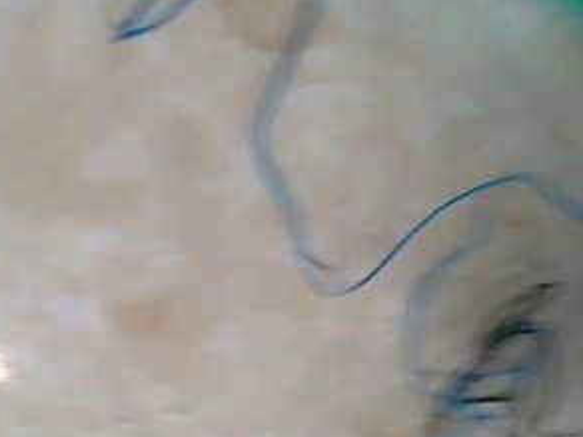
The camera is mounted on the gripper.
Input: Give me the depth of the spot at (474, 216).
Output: ~36.3 cm
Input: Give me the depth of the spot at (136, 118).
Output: ~24.8 cm
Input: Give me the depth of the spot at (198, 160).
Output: ~26.8 cm
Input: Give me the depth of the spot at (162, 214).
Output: ~26.9 cm
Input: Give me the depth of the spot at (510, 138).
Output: ~35.5 cm
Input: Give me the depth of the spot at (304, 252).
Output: ~31.4 cm
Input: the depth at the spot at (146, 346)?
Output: ~28.9 cm
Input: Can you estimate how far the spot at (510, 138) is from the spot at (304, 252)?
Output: ~11.0 cm
